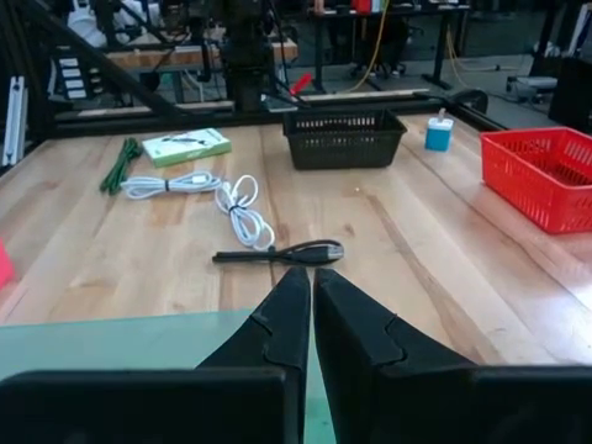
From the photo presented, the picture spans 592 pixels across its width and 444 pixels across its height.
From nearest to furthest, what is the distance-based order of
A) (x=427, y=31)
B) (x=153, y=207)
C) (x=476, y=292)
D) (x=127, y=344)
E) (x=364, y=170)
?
(x=127, y=344) → (x=476, y=292) → (x=153, y=207) → (x=364, y=170) → (x=427, y=31)

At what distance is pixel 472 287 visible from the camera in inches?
12.90

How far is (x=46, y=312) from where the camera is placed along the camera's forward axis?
30.9 cm

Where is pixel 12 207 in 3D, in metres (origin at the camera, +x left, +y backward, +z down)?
(0.338, -0.462, -0.017)

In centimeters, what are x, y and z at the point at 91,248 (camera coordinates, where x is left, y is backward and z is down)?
(20.0, -38.5, 2.6)

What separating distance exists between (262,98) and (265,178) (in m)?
0.24

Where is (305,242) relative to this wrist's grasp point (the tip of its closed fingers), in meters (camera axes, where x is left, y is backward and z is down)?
(-0.003, -0.280, 0.002)

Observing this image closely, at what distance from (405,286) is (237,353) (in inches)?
11.33

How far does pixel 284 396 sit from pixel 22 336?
330 millimetres

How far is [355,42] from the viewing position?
3946mm

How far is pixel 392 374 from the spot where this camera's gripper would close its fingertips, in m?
0.05

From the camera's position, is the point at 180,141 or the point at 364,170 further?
the point at 180,141

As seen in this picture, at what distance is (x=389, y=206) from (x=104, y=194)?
342mm

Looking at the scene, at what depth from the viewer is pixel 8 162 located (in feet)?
1.90

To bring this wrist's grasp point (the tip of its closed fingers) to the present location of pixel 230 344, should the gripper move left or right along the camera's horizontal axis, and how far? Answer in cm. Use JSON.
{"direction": "left", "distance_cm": 1.7}

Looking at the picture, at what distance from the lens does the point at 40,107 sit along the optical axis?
0.65 metres

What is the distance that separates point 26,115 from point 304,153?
462mm

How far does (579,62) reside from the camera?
300.6 centimetres

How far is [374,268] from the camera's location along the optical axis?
35.3cm

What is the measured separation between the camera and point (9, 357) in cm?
27.1

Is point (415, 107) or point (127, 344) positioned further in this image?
point (415, 107)

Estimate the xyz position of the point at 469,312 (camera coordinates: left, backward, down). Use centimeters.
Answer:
(-12.9, -30.3, 6.7)

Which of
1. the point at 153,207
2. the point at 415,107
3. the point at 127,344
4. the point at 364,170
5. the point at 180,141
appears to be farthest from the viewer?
the point at 415,107

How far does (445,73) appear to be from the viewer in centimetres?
454.0

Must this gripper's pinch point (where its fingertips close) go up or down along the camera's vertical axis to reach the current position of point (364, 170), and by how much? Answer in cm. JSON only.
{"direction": "up", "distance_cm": 8.5}

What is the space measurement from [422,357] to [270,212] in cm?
38.1

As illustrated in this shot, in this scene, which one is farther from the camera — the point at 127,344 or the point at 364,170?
the point at 364,170
